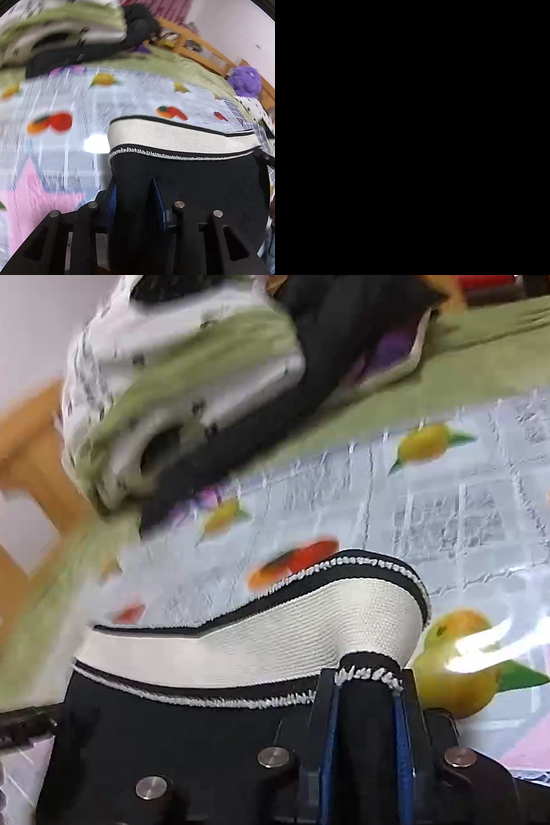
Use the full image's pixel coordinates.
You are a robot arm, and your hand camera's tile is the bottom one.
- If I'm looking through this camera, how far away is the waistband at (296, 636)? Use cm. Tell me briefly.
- 16.1 cm, roughly.
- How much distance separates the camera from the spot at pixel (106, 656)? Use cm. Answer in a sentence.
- I'd estimate 26.1 cm.
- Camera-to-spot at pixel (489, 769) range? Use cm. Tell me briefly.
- 6.3 cm, roughly.
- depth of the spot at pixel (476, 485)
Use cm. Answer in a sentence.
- Its depth is about 27.3 cm.
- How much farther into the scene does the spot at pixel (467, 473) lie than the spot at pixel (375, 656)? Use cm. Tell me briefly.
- Roughly 16.5 cm.
